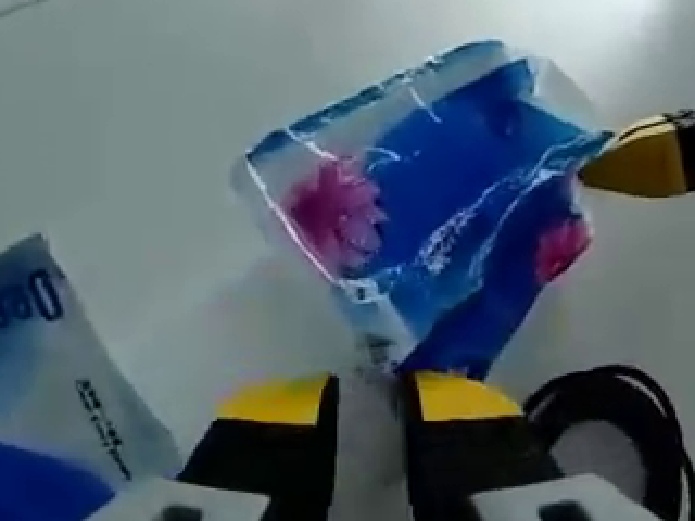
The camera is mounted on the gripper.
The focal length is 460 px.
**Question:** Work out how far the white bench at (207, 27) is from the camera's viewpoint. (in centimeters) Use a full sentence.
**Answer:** The white bench at (207, 27) lies at roughly 22.3 cm from the camera.

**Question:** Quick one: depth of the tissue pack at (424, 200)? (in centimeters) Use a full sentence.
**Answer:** The camera sees the tissue pack at (424, 200) at a depth of 13.8 cm.

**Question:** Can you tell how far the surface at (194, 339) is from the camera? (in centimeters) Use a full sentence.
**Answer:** The camera sees the surface at (194, 339) at a depth of 15.0 cm.

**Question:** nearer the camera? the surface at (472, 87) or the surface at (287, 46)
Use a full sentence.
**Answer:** Of the surface at (472, 87) and the surface at (287, 46), the lower depth value goes to the surface at (472, 87).

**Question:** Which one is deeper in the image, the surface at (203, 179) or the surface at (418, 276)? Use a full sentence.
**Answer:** Of the surface at (418, 276) and the surface at (203, 179), the more distant from the viewpoint is the surface at (203, 179).

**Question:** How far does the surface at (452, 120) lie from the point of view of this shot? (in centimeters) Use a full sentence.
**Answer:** Measured from the camera, the surface at (452, 120) is 14.8 cm away.

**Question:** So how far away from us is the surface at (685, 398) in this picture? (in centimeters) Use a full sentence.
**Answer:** The z-distance from the camera to the surface at (685, 398) is 18.2 cm.

